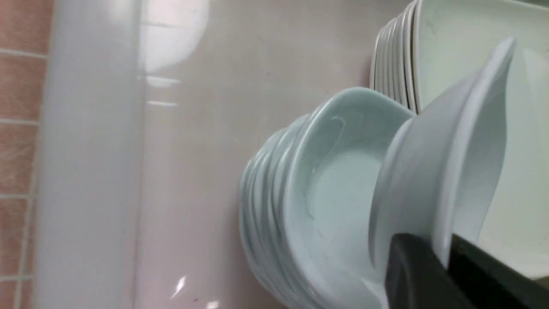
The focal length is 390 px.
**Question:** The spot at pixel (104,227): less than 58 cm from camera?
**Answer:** Yes.

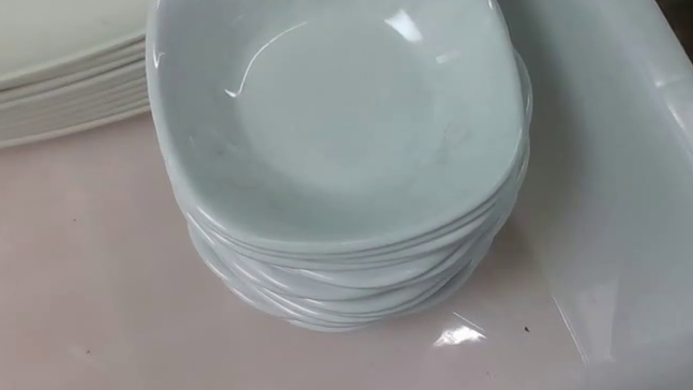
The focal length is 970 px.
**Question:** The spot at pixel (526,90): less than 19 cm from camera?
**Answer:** No.

